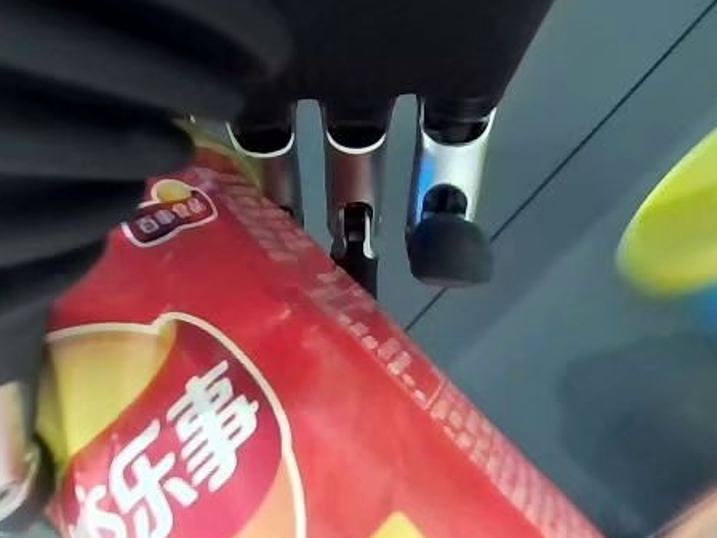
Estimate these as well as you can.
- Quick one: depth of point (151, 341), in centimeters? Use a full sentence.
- From where the picture was taken, point (151, 341) is about 8.6 centimetres away.
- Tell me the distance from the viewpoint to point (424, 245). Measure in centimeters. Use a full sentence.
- From the viewpoint of this photo, point (424, 245) is 12.3 centimetres away.
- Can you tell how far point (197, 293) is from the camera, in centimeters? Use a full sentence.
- Relative to the camera, point (197, 293) sits at a depth of 8.8 centimetres.
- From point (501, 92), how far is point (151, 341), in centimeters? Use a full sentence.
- A string stretched from point (501, 92) to point (151, 341) would measure 8.1 centimetres.
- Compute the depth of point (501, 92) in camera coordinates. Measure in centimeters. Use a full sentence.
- The estimated depth of point (501, 92) from the camera is 10.2 centimetres.
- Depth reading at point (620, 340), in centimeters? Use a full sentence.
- The distance between the lens and point (620, 340) is 34.4 centimetres.
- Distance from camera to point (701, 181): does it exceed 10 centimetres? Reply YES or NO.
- YES
